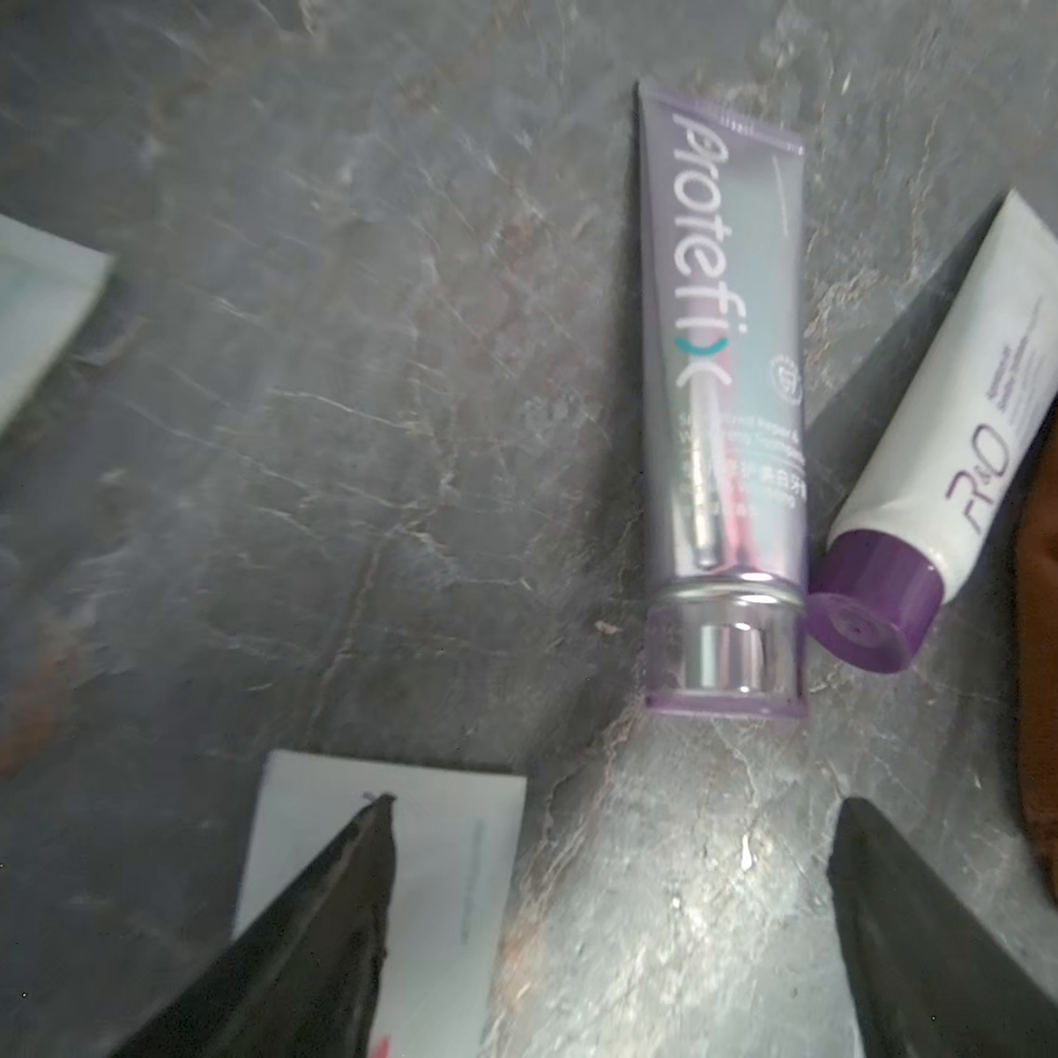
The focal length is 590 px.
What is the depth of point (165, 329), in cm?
11.8
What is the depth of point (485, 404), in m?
0.135
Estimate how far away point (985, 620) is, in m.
0.171
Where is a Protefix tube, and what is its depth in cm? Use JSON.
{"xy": [726, 368], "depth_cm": 13.0}
